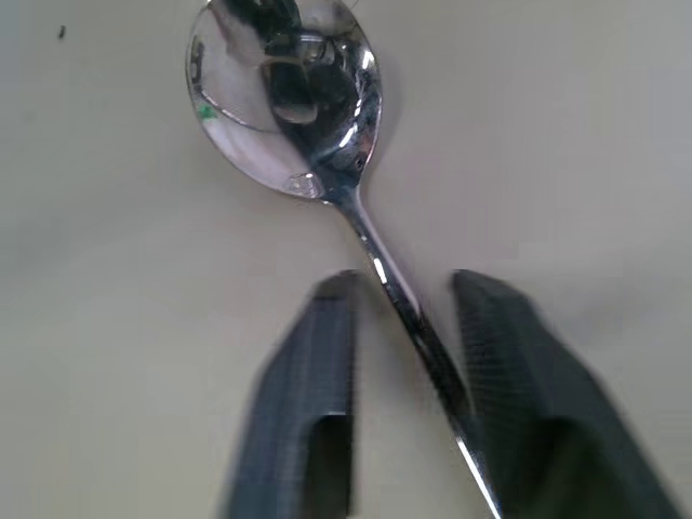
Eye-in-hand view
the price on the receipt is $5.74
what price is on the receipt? the receipt says $5.74.
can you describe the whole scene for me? a shiny metal spoon is lying on a plain pale surface, with its bowl toward the top and its handle running down to the lower right. two dark gripper fingers come in from the bottom, on either side of the handle. there's also a tiny dark speck on the surface near the top left.
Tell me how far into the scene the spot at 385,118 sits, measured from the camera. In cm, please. That's 11.3 cm.
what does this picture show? it shows a gripper's two dark fingers reaching around the handle of a shiny spoon on a light surface.
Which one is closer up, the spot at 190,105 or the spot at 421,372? The spot at 421,372 is nearer.
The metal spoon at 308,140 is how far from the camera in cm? Approximately 10.0 cm.
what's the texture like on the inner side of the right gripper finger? it has fine ridges on it.
